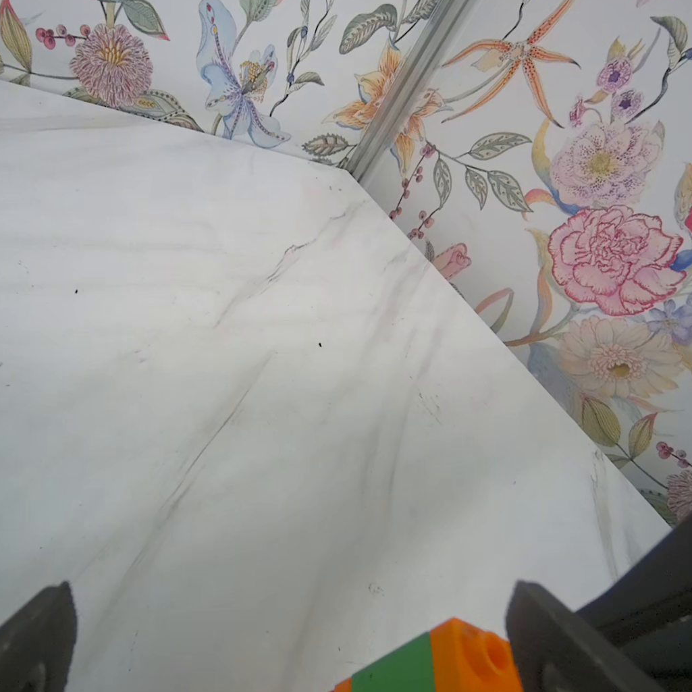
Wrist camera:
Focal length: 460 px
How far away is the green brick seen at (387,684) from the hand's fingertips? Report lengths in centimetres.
5 cm.
